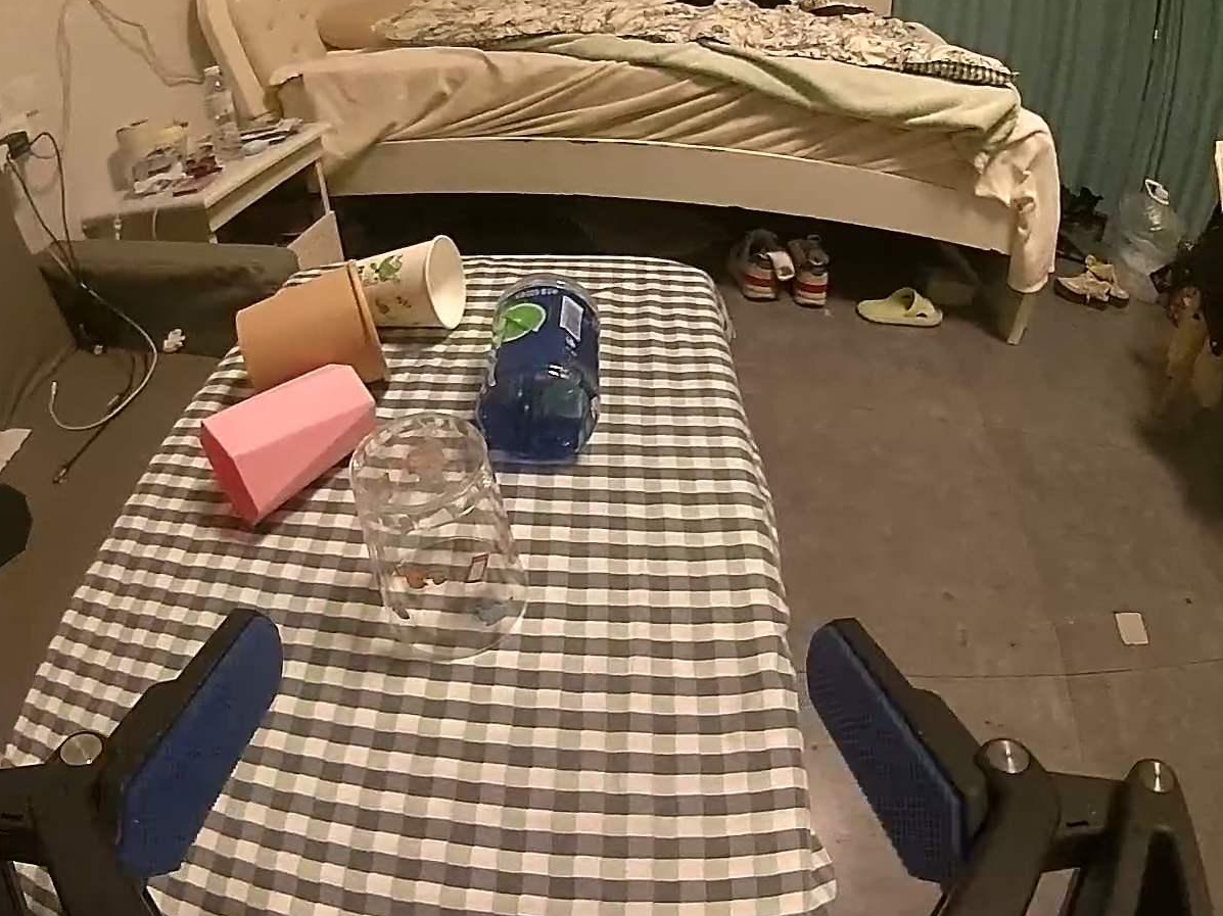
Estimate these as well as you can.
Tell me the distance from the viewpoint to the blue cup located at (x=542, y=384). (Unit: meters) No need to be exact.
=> Somewhere near 0.34 meters.
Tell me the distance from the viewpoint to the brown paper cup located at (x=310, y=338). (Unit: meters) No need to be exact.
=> Somewhere near 0.37 meters.
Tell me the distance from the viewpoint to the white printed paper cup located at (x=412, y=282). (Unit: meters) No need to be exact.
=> Somewhere near 0.43 meters.
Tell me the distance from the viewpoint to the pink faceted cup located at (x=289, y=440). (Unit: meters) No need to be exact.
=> Somewhere near 0.32 meters.
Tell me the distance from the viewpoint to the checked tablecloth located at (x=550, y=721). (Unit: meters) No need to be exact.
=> Somewhere near 0.25 meters.
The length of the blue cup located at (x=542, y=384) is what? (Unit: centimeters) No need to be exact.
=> Somewhere around 12 centimeters.
